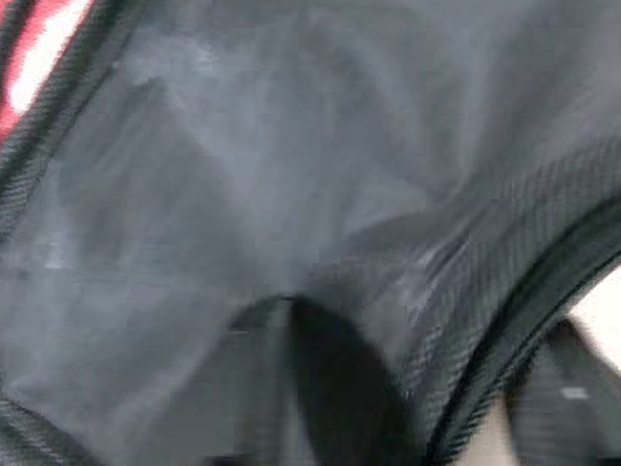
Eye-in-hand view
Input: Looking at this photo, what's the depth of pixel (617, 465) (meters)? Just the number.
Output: 0.059
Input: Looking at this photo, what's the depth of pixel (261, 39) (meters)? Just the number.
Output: 0.113
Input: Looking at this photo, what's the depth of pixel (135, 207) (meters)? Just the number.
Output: 0.114
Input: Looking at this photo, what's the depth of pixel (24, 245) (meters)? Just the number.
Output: 0.117
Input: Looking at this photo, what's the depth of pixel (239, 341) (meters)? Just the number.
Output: 0.076
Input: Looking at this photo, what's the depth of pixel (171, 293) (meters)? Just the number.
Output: 0.107
